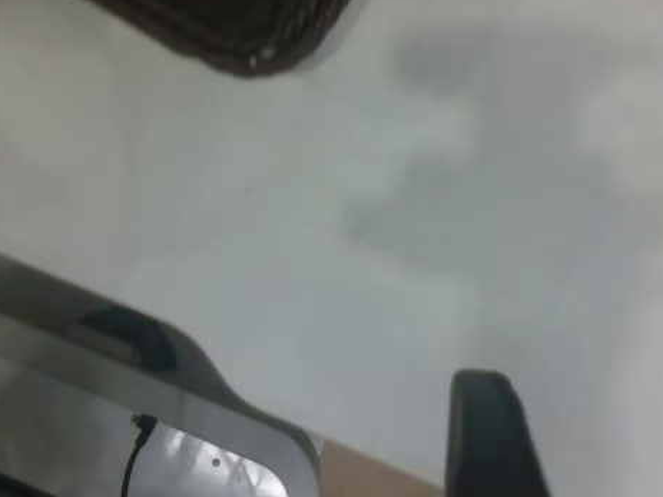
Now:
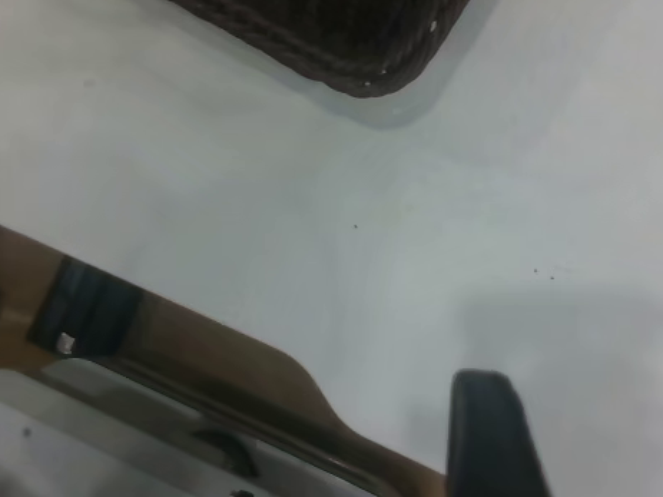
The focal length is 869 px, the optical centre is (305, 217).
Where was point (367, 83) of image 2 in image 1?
[252, 62]
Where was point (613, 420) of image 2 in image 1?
[520, 393]
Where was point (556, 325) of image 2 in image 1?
[466, 297]
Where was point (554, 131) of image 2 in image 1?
[475, 80]
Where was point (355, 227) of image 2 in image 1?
[249, 188]
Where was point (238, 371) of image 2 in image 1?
hidden
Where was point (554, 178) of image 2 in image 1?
[472, 135]
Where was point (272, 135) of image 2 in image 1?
[149, 78]
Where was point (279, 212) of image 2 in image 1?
[161, 170]
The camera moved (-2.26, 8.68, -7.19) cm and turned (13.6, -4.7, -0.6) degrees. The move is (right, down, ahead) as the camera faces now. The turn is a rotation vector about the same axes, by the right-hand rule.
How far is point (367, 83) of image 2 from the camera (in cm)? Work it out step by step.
Match in image 1: (252, 62)
Lens distortion: small
With the camera's turn undone = (252, 62) rotated by (-13.6, 4.7, 0.6) degrees = (324, 270)
Shift in y = 270 − 83 = 187 px
Pixels from centre = 270 − 217 = 53 px
Depth = (focal length × move down − pixels from centre × move ahead) / shift = (869 × 8.68 − 53 × (-7.19)) / 187 = (7542.92 − (-381.07)) / 187 = 7923.99 / 187 = 42.4 cm
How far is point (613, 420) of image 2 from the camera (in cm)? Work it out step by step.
Match in image 1: (520, 393)
Lens distortion: small
With the camera's turn undone = (520, 393) rotated by (-13.6, 4.7, 0.6) degrees = (616, 634)
Shift in y = 634 − 420 = 214 px
Pixels from centre = 634 − 217 = 417 px
Depth = (focal length × move down − pixels from centre × move ahead) / shift = (869 × 8.68 − 417 × (-7.19)) / 214 = (7542.92 − (-2998.23)) / 214 = 10541.15 / 214 = 49.3 cm
